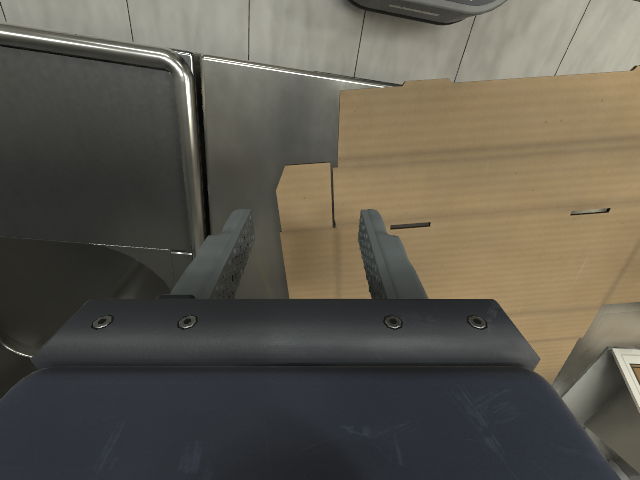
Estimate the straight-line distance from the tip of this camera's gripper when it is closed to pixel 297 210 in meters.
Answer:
0.086

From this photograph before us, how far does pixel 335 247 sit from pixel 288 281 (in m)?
0.060

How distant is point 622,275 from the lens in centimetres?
30.8

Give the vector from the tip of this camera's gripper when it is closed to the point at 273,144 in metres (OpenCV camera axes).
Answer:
(-0.028, -0.065, 0.058)

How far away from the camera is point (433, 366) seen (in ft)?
0.203

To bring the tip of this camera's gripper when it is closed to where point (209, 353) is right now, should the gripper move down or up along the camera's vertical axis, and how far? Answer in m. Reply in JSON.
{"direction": "down", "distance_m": 0.034}

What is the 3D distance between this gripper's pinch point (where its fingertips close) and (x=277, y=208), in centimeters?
9.1

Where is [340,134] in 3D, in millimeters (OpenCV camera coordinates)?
(16, -80, 217)

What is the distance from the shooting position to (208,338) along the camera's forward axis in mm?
66

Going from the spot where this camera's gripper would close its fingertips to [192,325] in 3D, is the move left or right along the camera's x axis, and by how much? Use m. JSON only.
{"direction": "left", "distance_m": 0.023}

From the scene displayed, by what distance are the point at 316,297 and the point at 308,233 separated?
0.077 meters

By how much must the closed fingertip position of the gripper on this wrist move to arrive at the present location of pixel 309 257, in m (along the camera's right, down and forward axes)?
(-0.002, 0.025, 0.109)

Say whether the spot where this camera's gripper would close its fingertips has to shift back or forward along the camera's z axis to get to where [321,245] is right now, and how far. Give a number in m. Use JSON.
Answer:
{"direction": "forward", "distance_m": 0.103}

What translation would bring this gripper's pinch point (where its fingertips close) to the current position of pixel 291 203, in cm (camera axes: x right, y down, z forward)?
(-1.6, -2.2, 8.0)

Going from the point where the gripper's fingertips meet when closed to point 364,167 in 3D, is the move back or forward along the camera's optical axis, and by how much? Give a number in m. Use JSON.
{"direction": "forward", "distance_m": 0.068}

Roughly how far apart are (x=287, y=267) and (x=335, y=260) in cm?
4.7

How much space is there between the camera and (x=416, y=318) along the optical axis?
72mm

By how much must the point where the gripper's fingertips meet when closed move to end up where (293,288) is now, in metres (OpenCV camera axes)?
(-0.019, 0.058, 0.127)

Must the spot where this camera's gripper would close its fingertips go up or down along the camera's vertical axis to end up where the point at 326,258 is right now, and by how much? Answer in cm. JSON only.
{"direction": "down", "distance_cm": 2.6}

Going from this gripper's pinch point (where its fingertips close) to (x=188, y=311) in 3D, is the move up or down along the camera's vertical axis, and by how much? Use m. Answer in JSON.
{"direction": "down", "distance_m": 0.027}
